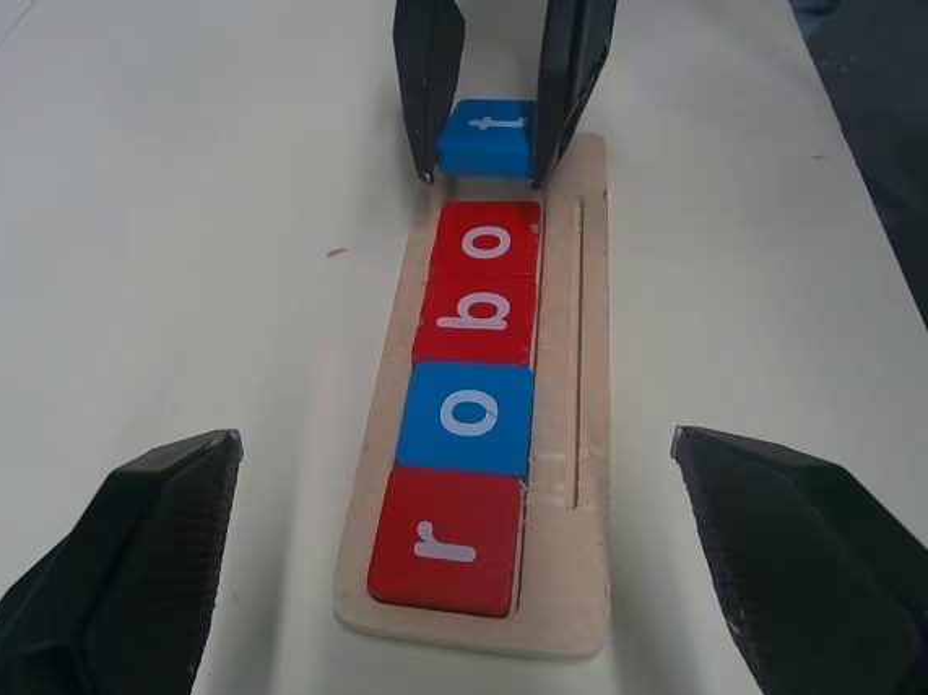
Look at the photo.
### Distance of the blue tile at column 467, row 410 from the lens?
About 14.3 cm from the camera.

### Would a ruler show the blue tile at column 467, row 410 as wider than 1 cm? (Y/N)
Y

